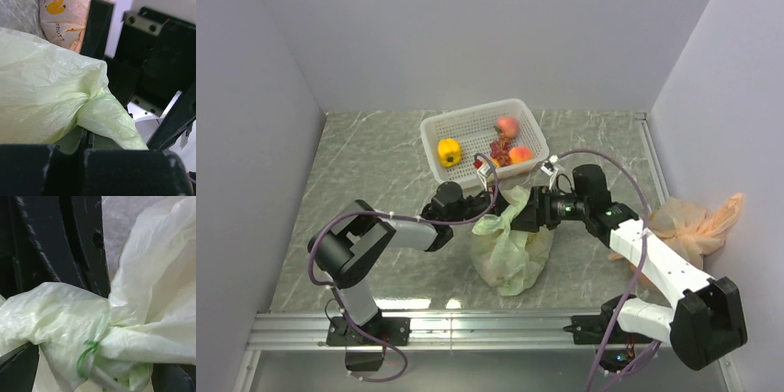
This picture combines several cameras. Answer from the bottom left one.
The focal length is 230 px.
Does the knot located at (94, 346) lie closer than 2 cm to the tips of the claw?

No

